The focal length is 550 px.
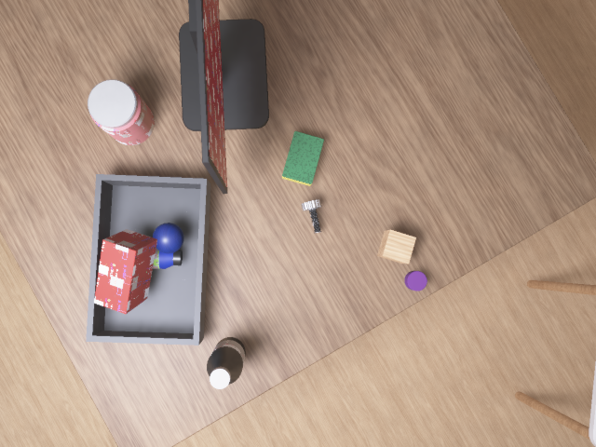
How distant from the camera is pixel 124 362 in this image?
1.038 metres

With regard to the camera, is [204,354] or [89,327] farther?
[204,354]

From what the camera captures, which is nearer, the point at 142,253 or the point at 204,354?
the point at 142,253

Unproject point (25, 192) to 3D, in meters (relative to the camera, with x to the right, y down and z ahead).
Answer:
(-0.527, -0.060, 1.048)

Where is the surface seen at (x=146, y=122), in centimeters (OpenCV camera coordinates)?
(-27.9, -18.7, 100.6)

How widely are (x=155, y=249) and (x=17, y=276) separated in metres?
1.057

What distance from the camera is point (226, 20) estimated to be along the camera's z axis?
1.084m

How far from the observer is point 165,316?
41.16 inches

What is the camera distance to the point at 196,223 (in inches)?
41.74

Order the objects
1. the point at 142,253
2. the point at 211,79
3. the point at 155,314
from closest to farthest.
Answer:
the point at 211,79, the point at 142,253, the point at 155,314

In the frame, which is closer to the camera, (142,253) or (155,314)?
(142,253)

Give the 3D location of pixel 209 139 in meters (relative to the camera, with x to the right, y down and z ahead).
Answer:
(-0.106, -0.100, 0.650)

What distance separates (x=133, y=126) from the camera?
0.956 metres

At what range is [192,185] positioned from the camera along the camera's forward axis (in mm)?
1021

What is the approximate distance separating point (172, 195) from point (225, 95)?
0.221 metres

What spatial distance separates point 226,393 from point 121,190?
440 mm

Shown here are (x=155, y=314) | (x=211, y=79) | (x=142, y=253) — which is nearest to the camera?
(x=211, y=79)

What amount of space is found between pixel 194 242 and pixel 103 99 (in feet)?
1.017

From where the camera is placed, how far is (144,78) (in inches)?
42.36

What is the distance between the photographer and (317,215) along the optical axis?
105.8 centimetres

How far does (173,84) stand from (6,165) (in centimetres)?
36.1

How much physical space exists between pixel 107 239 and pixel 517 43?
0.884 meters

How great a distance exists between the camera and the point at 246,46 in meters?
1.081
